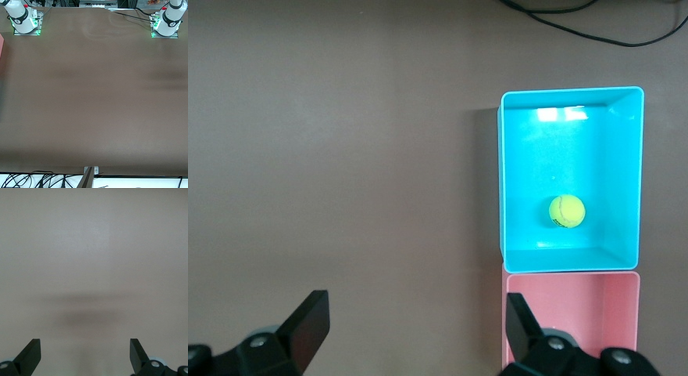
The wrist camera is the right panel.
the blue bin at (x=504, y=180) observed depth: 546 millimetres
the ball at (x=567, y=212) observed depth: 585 millimetres
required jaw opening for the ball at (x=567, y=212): 67 millimetres
